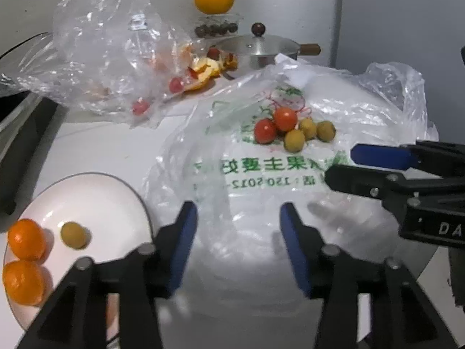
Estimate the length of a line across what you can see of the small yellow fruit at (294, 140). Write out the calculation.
True span ≈ 2.6 cm
Endpoints: (294, 129), (294, 152)
Span in the image = 152 - 129 = 23 px
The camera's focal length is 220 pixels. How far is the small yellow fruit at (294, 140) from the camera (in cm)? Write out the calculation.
Depth = focal length · true span / span in the image = 220 · 2.6 / 23 = 24.9 cm
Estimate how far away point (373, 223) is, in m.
0.173
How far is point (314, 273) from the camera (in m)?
0.064
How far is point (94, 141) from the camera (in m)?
0.286
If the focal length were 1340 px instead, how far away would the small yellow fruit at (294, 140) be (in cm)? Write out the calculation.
Depth = focal length · true span / span in the image = 1340 · 2.6 / 23 = 151.5 cm
